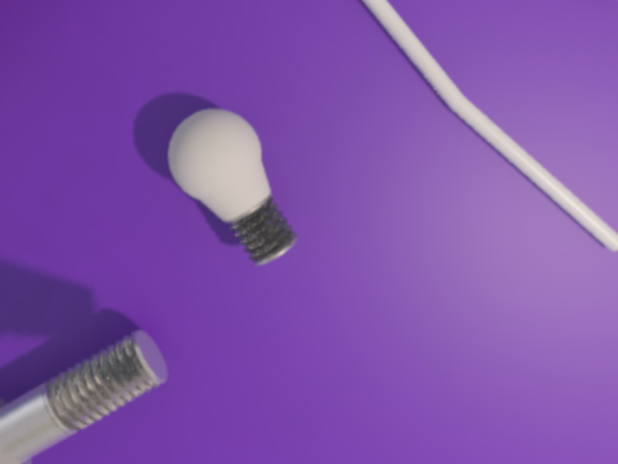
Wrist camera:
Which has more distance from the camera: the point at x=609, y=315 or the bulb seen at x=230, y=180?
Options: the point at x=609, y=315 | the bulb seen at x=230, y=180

the point at x=609, y=315

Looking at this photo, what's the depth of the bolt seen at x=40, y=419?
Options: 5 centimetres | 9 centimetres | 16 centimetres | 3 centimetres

16 centimetres

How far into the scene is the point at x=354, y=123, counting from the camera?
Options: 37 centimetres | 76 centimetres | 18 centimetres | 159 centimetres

18 centimetres

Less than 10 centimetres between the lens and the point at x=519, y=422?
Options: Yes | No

No

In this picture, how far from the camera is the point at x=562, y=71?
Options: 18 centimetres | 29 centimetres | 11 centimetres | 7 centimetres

18 centimetres

